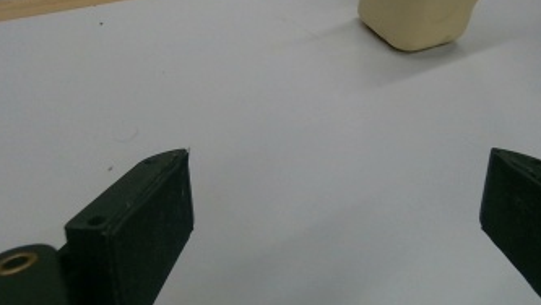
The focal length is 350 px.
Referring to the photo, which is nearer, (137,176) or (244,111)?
(137,176)

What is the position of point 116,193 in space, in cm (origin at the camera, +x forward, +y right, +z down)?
(7.4, -3.1, 0.8)

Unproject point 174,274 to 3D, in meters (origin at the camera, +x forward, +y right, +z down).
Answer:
(0.173, -0.045, 0.058)

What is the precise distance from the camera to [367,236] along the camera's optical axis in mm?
185

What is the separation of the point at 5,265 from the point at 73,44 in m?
0.29

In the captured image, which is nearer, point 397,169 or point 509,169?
point 509,169

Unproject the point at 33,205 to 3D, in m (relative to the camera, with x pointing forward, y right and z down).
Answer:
(0.199, -0.127, 0.028)

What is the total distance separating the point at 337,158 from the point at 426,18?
14.4 cm

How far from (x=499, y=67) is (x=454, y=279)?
0.21 metres

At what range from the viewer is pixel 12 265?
6.4 cm

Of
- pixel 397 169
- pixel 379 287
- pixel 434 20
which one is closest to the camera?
pixel 379 287

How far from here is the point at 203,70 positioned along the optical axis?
11.06 inches

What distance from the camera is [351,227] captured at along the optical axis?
0.19 m

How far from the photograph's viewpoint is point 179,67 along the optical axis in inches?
11.17

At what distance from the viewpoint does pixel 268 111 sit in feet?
0.82

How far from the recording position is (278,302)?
16.3 cm

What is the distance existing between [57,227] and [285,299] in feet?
0.40

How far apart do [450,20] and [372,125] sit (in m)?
0.13

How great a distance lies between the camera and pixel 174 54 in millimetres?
295

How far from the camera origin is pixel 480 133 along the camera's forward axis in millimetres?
236

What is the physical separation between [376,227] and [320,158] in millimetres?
56

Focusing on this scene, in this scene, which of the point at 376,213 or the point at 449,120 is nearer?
the point at 376,213

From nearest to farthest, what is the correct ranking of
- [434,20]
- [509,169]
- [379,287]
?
1. [509,169]
2. [379,287]
3. [434,20]
